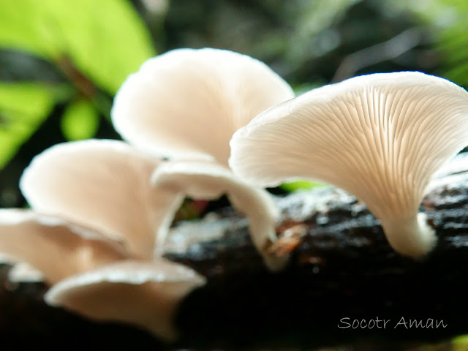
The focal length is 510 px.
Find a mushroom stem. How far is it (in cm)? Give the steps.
Pixel: (410, 235)
Edge pixels: (382, 226), (436, 242)
Apparent size = sqrt((436 - 382)**2 + (242 - 226)**2) = 56 px
True size ~ 1.1 cm
Depth = focal length * true size / apparent size = 510 * 1.1 / 56 = 10.0 cm
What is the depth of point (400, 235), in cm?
9.8
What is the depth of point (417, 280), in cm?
10.3
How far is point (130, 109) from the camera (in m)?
0.120
